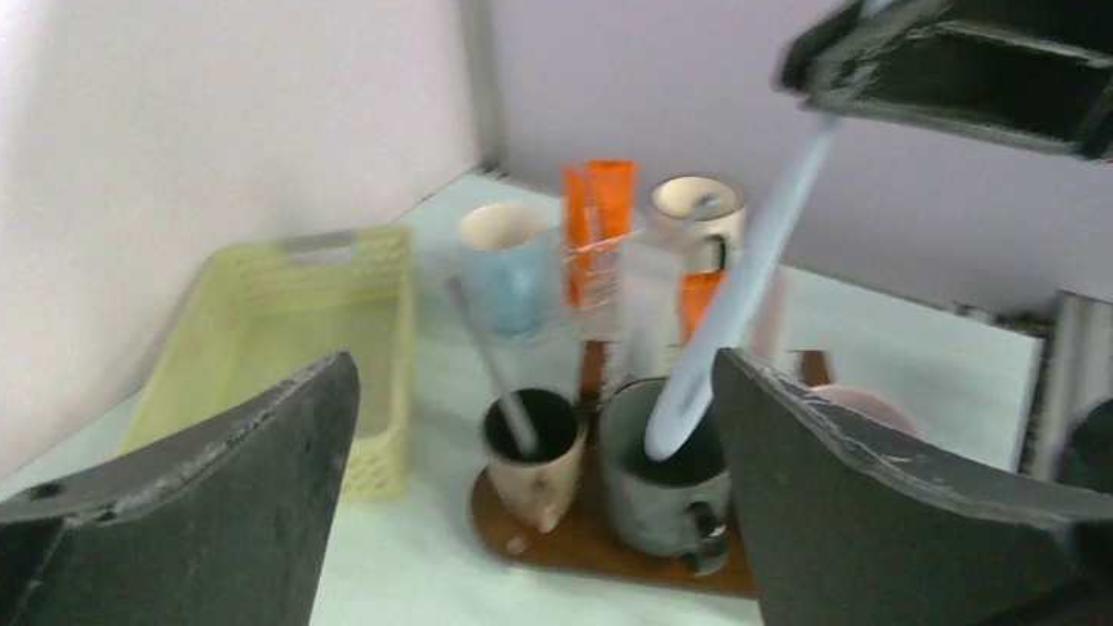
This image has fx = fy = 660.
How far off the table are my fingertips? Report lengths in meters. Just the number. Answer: 0.344
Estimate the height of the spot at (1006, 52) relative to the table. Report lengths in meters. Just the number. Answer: 0.382
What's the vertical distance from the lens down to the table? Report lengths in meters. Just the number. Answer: 0.449
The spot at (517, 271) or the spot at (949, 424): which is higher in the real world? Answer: spot at (517, 271)
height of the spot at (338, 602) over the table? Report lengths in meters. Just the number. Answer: 0.000
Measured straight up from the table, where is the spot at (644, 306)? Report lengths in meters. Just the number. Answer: 0.141
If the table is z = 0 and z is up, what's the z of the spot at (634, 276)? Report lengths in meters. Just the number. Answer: 0.161
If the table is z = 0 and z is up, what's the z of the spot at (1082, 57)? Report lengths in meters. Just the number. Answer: 0.381
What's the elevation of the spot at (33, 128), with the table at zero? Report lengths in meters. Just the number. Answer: 0.262
